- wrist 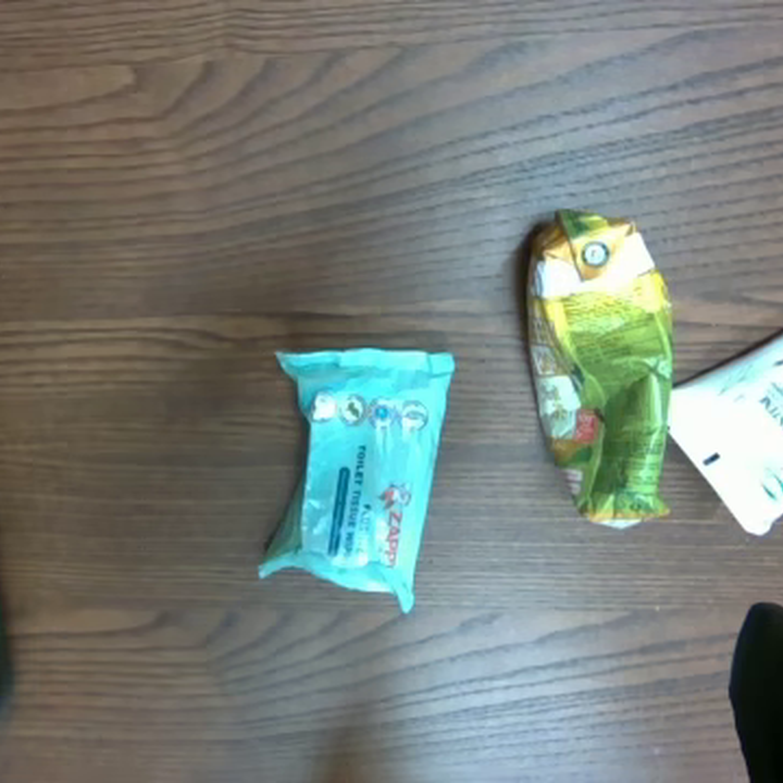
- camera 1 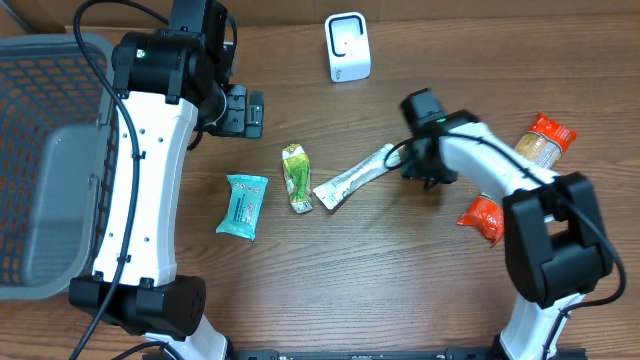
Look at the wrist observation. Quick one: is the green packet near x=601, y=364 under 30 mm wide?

No

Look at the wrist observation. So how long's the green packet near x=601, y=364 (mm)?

130 mm

